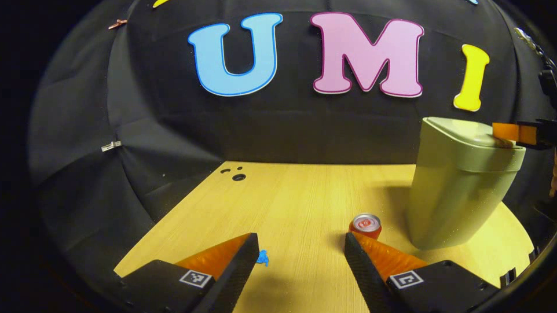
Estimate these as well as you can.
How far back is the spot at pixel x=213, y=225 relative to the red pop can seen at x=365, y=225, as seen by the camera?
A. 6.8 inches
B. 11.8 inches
A. 6.8 inches
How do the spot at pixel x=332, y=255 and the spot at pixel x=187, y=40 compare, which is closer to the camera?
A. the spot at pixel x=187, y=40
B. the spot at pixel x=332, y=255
B. the spot at pixel x=332, y=255
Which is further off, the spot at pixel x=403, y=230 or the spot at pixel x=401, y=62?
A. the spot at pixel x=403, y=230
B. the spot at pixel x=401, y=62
B. the spot at pixel x=401, y=62
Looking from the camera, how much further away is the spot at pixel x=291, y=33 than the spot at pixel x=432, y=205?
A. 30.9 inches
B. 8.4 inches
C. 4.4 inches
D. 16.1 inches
B. 8.4 inches
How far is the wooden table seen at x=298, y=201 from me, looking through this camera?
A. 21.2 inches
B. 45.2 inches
A. 21.2 inches
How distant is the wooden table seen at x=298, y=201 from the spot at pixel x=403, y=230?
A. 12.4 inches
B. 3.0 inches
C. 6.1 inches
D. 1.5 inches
A. 12.4 inches
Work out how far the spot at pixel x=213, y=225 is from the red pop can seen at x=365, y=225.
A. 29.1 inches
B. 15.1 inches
B. 15.1 inches
